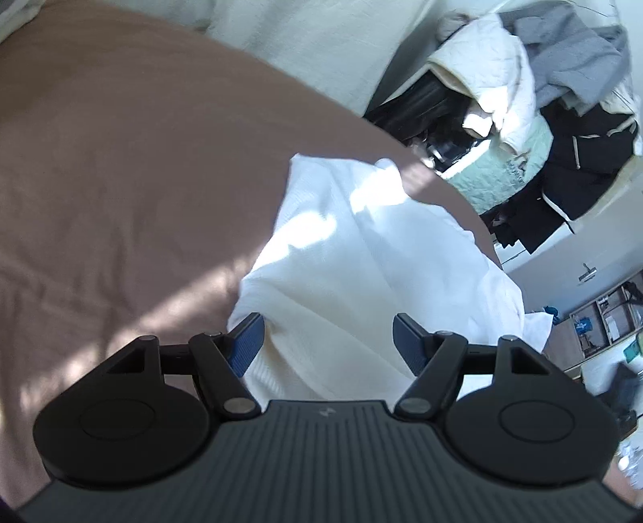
i need the depth for the brown bedsheet located at (x=121, y=161)
Measure in cm. Leave out the unit.
18.5

i need the depth for the white ribbed garment located at (x=362, y=258)
Measure in cm. Leave out the unit.
27.8

i need the depth for pixel (x=557, y=297)
Measure in cm. Leave out the unit.
239.9

i need the depth for pixel (x=290, y=60)
Measure in cm. Leave out the unit.
58.7

i need the depth for pixel (x=340, y=223)
Measure in cm. Leave out the unit.
28.3

i need the depth for pixel (x=234, y=389)
Measure in cm. Leave out the unit.
6.8

Based on this photo, what's the distance between the brown bedsheet located at (x=121, y=161) and pixel (x=340, y=223)? Measure in cm. Leave out the unit.
20.2

